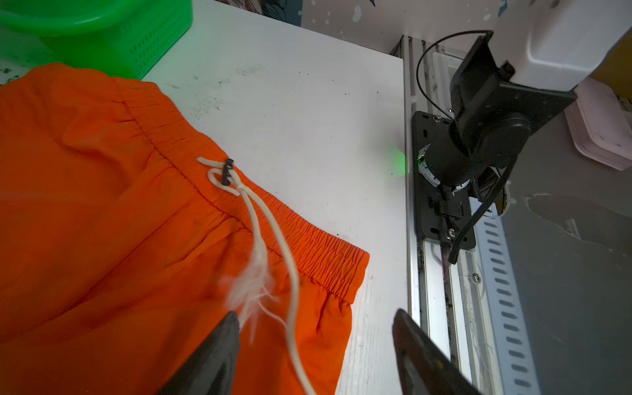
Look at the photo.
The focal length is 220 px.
> Tell me the distance between the camera and pixel (193, 86). Use millimetres.
309
> Tell me how far into the scene pixel (514, 348) sits, measured from the camera. Use millimetres.
225
> Which is nearer to the camera, would you say: pixel (219, 152) or pixel (318, 294)?
pixel (318, 294)
> From where this photo was taken, how far away is pixel (251, 114)? Use millimetres.
305
> Which has more distance from the camera: pixel (542, 93) or pixel (73, 136)?
pixel (73, 136)
